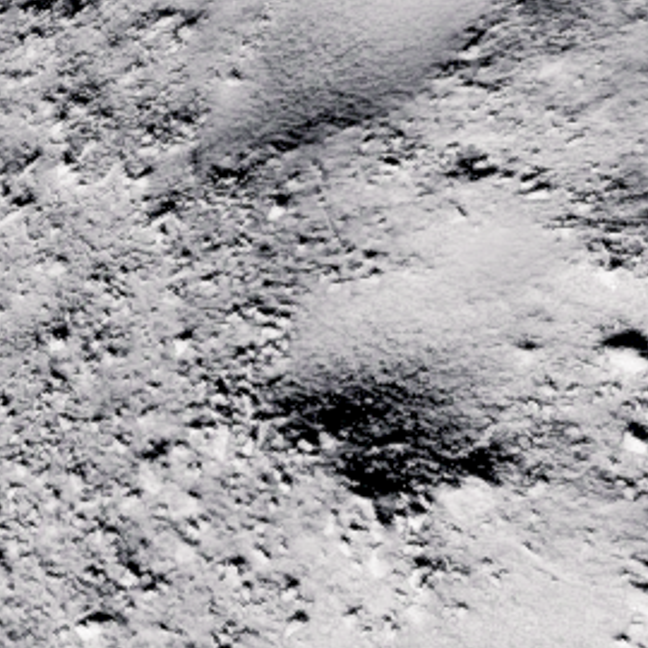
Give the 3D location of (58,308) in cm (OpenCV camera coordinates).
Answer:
(-99, -5, 286)

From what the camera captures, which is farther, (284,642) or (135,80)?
(135,80)

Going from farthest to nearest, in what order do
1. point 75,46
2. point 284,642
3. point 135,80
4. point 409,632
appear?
point 75,46 > point 135,80 > point 284,642 > point 409,632

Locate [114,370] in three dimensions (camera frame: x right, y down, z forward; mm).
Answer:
(-702, 166, 2530)

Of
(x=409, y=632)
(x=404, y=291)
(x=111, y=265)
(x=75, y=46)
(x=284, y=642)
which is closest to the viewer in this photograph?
(x=409, y=632)

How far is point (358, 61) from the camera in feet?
8.55

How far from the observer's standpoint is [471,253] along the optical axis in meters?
2.02

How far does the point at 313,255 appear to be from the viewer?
230cm

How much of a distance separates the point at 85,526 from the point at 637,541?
157cm

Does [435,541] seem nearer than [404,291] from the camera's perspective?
Yes

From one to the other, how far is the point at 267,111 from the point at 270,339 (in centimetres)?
91

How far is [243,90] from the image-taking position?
2.87 meters

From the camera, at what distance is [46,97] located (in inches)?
144

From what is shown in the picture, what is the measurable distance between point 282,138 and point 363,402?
42.0 inches

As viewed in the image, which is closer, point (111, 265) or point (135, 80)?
point (111, 265)

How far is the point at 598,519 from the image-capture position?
1.56 m

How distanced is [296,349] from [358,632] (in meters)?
0.81

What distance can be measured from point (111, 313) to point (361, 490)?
1252mm

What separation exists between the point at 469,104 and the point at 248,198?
0.75 meters

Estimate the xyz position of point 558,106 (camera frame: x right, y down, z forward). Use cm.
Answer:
(60, -54, 210)

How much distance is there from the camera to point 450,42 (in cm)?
243

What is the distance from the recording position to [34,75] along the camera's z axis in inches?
151

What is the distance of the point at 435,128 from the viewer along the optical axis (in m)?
2.29
